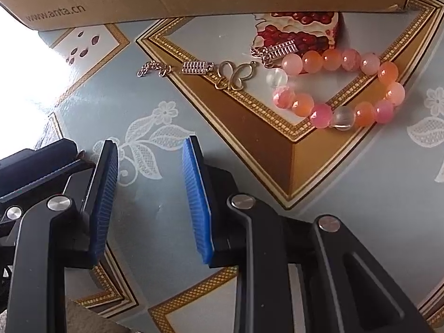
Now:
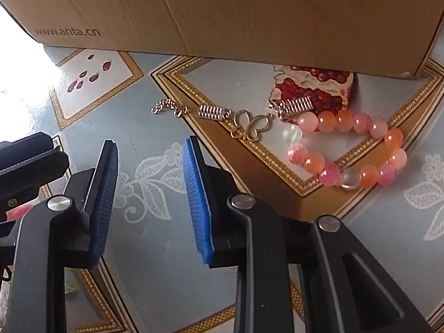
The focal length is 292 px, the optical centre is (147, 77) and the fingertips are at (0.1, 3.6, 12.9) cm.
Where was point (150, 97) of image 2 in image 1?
[136, 62]
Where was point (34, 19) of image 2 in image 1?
[24, 6]
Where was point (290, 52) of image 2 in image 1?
out of view
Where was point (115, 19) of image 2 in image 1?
out of view
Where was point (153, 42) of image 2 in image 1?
[135, 9]
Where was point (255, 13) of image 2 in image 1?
out of view
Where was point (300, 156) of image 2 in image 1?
[286, 99]
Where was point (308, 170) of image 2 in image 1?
[297, 113]
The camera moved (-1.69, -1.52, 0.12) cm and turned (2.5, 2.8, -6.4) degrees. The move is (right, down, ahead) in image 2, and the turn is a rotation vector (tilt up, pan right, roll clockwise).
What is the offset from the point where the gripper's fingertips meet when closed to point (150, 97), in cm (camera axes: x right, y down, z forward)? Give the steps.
Match in image 1: (136, 62)
Lens distortion: small
Without the rotation = (136, 62) rotated by (-2.5, -2.8, 6.4) degrees = (123, 73)
Parallax in x = 123 − 150 = -27 px
Pixels from centre = 123 − 147 = -24 px
Depth = (focal length × move right − pixels from centre × move ahead) / parallax = (292 × (-1.69) − (-24) × 0.12) / (-27) = (-493.48 − (-2.88)) / (-27) = -490.6 / (-27) = 18.2 cm
Right of the camera = (x − centre x) × depth / focal length = (150 − 147) × 18.2 / 292 = 0.2 cm
Down from the camera = (y − centre y) × depth / focal length = (97 − 77) × 18.2 / 292 = 1.2 cm
From the fingertips = (right, down, depth) − fingertips = (0.2, 1.2, 18.2) − (0.1, 3.6, 12.9) = (0.1, -2.4, 5.3) cm
Between the fingers? no
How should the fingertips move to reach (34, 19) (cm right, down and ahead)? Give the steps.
Match in image 1: (24, 6)
Lens distortion: too large to triangulate
Depth ≈ 22.5 cm
Right of the camera ≈ -9.3 cm
Down from the camera ≈ -4.8 cm
From the fingertips = (right, down, depth) − fingertips = (-9.3, -4.8, 22.5) − (0.1, 3.6, 12.9) = (-9.4, -8.4, 9.6) cm
Between the fingers? no
